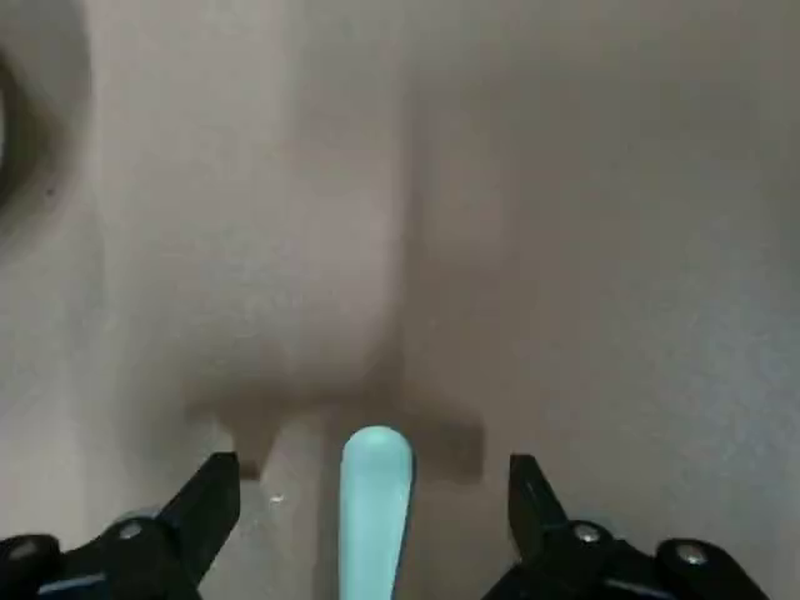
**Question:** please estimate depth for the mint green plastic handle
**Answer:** About 15.1 cm from the camera.

